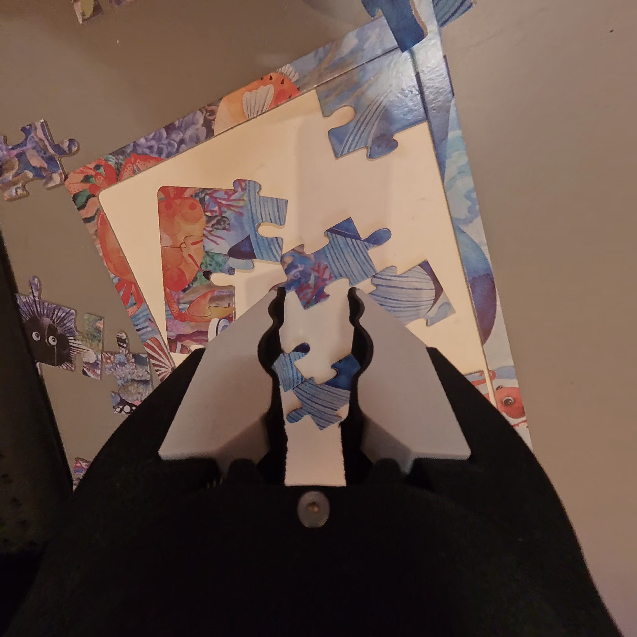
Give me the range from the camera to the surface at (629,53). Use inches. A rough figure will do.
5 inches.
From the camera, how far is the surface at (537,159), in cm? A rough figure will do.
13 centimeters.
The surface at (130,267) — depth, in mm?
174 millimeters.
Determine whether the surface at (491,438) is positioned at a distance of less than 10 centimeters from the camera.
Yes.
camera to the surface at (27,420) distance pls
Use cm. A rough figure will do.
20 centimeters.
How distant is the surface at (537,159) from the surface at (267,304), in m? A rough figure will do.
0.15 meters.
